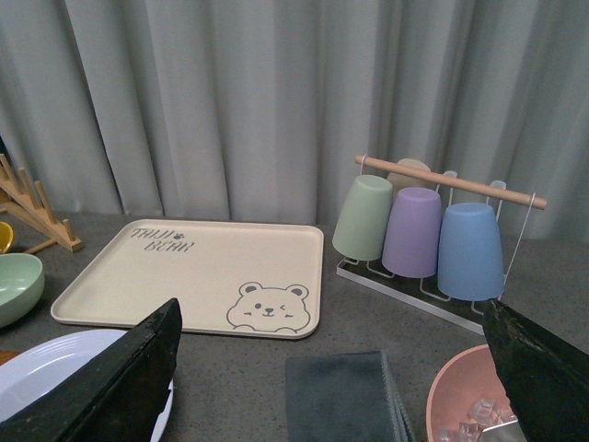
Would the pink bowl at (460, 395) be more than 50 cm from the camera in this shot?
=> no
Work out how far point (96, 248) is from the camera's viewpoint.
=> 65.9 cm
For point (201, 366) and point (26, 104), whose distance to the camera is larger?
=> point (26, 104)
